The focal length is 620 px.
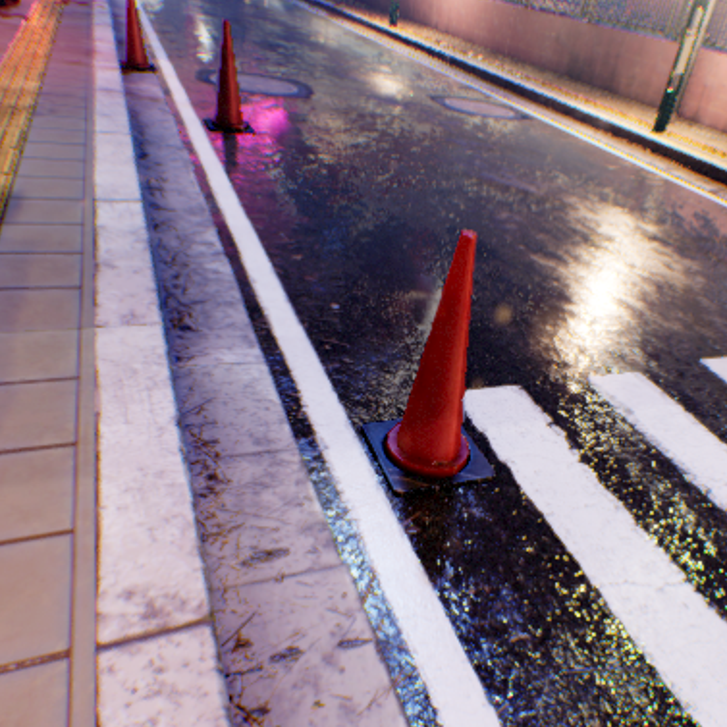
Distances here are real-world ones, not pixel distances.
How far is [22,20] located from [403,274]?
7.36 meters

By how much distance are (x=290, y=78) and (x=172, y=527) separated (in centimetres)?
869

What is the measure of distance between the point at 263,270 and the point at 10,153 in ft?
5.64

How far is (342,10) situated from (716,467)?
68.0 ft

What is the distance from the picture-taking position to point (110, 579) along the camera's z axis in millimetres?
1467

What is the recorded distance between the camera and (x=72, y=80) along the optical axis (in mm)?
5974

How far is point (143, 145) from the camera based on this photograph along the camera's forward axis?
206 inches

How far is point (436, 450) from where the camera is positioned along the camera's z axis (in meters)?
2.13

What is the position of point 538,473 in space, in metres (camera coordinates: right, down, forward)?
(0.67, 0.42, 2.23)

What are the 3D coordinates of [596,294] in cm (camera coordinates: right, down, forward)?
(149, -43, 379)

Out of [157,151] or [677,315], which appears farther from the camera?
[157,151]

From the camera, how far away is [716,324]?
3.59 m

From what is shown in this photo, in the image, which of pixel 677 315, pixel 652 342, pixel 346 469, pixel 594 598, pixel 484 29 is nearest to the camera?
pixel 594 598

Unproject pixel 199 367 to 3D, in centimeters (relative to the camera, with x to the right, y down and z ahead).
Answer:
(-64, 3, 261)

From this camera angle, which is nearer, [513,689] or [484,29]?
[513,689]

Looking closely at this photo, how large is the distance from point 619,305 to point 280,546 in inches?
108

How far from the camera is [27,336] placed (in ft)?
7.63

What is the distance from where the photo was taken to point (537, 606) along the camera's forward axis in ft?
5.62

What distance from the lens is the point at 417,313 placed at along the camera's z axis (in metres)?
3.28

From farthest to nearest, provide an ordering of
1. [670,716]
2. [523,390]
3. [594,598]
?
1. [523,390]
2. [594,598]
3. [670,716]

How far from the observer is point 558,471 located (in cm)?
225

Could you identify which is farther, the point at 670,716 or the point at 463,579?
the point at 463,579

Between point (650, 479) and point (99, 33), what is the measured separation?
28.8 ft
